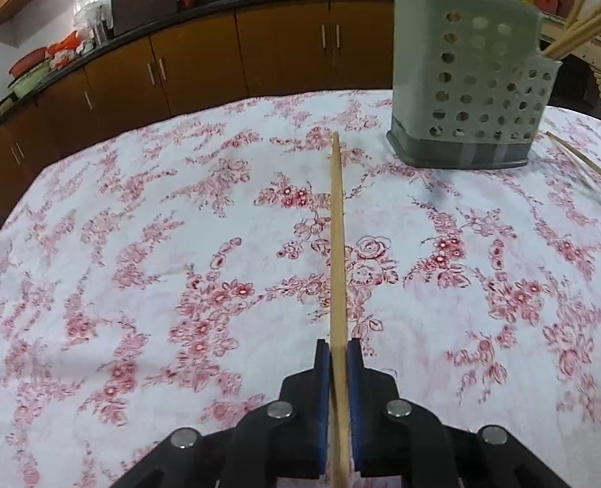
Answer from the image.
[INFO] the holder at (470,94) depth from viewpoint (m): 0.177
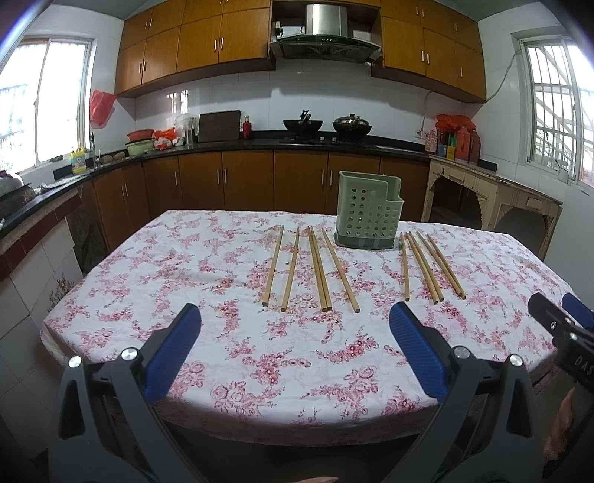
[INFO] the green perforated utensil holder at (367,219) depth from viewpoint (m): 0.435
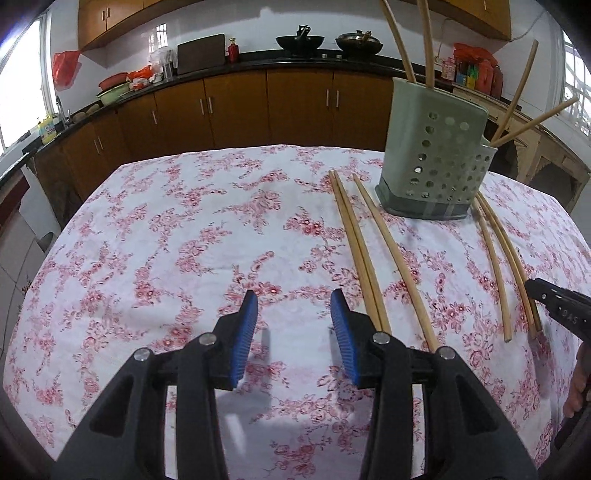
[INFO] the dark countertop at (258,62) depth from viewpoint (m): 1.081
